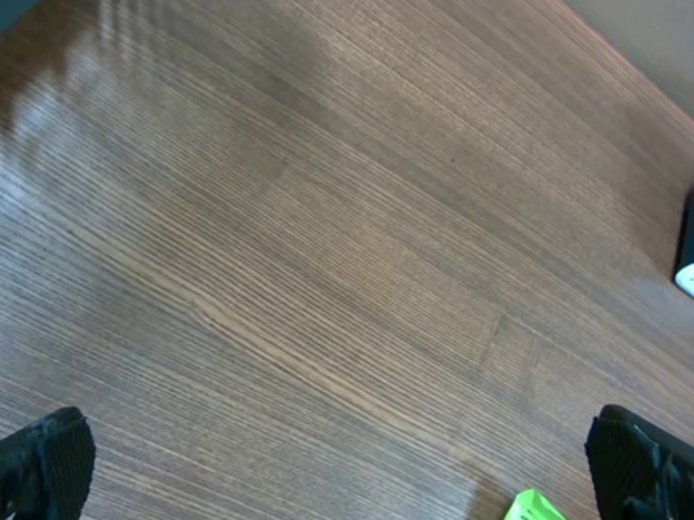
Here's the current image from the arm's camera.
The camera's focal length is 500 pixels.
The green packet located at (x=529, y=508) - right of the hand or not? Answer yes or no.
yes
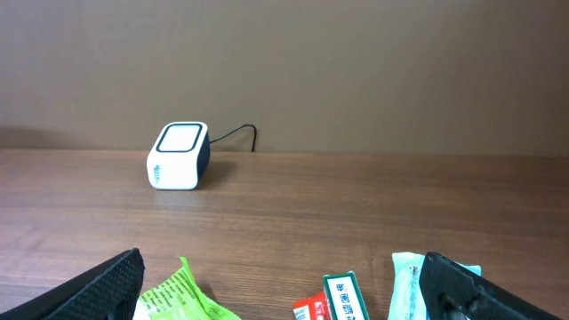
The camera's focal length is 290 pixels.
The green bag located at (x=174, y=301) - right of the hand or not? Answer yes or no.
no
